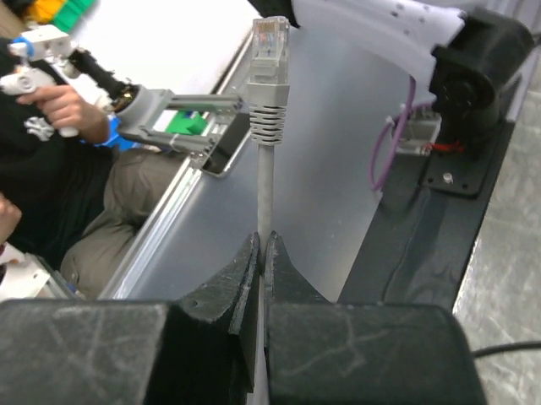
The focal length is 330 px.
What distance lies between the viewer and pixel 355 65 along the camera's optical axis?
0.610 m

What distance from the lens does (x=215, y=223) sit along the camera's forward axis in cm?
59.2

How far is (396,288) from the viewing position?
379 millimetres

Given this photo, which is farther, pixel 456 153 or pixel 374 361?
pixel 456 153

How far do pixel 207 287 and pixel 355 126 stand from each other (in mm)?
491

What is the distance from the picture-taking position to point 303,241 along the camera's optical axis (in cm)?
47.8

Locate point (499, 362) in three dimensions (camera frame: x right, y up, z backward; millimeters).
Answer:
(206, -150, -305)

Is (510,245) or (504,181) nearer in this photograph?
(510,245)

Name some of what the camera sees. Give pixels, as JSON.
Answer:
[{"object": "thin grey cable", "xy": [265, 181]}]

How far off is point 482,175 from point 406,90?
19.8 centimetres

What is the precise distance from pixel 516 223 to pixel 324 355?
0.411 meters

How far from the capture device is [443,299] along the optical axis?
350 millimetres

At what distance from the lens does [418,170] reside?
1.431 feet

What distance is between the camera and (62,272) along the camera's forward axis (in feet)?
2.759

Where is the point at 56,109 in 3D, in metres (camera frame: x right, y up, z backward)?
(-0.429, 0.178, -0.639)

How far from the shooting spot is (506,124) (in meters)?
0.405

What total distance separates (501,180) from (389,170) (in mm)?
132

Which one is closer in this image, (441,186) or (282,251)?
(282,251)
